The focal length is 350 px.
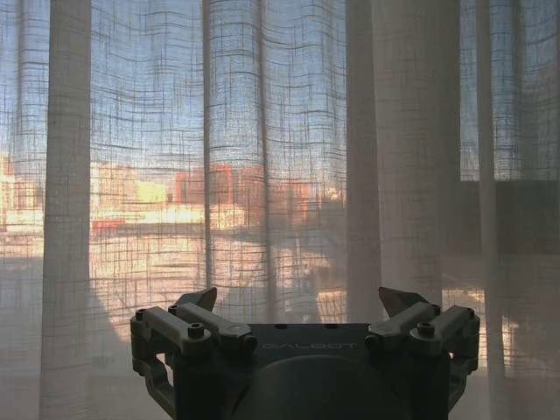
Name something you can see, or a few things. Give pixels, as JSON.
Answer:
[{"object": "curtains", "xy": [280, 157]}]

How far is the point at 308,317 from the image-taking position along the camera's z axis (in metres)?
0.452

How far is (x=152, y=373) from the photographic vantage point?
0.153 m
